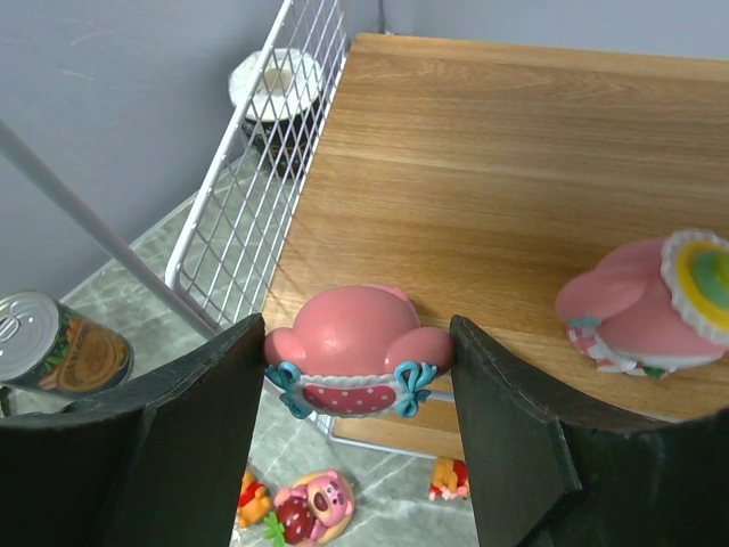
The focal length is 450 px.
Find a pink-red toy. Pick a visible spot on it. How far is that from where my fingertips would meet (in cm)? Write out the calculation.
Where the fingertips would meet: at (357, 326), depth ≈ 14.9 cm
Pink-red toy: at (355, 358), depth ≈ 11.9 cm
Forward = object depth - fingertip depth = 11.9 - 14.9 = -3.0 cm
Right of the fingertips ≈ 0.1 cm
Down from the fingertips ≈ 0.5 cm
Distance = sqrt(forward^2 + right^2 + down^2) = sqrt((-3.0)^2 + 0.1^2 + 0.5^2) = 3.0 cm
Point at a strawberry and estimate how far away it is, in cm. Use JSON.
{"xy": [289, 523], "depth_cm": 32.3}
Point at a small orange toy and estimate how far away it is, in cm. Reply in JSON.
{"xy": [449, 483], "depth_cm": 35.3}
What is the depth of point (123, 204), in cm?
49.5
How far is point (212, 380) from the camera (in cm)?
10.0
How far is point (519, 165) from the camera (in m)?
0.209
